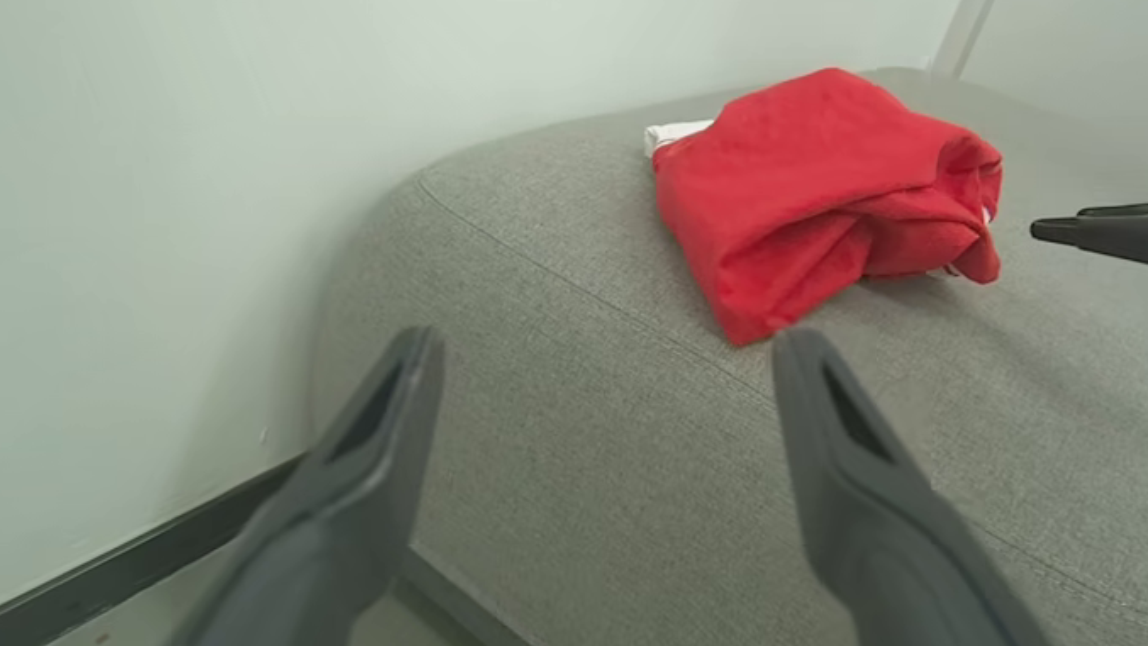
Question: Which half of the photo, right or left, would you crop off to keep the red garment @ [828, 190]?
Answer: left

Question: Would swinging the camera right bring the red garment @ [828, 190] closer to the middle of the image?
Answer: yes

